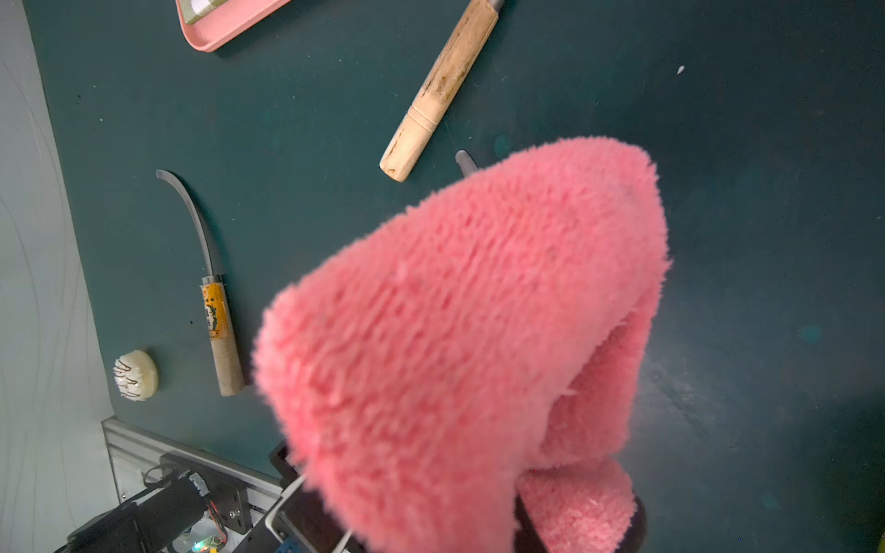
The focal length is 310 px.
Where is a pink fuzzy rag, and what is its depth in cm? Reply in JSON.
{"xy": [486, 285], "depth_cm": 5.8}
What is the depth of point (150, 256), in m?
0.452
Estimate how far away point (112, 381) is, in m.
0.572
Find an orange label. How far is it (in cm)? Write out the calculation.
Position in the image: (213, 291)
Endpoints: (211, 283), (221, 338)
Span in pixels = √((221 − 211)² + (338 − 283)²) = 56 px
Real span ≈ 6.3 cm
Distance = focal length × real span / span in pixels = 310 × 6.3 / 56 = 34.9 cm
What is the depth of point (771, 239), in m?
0.179
